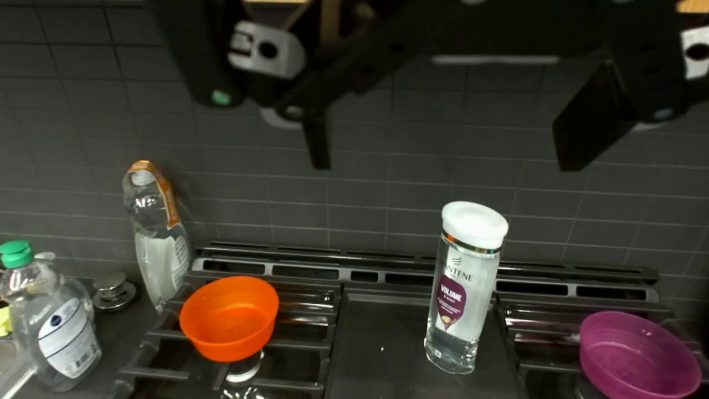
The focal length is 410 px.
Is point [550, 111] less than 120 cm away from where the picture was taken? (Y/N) Y
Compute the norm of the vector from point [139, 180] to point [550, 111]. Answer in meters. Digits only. 0.577
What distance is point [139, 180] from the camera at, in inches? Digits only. 22.9
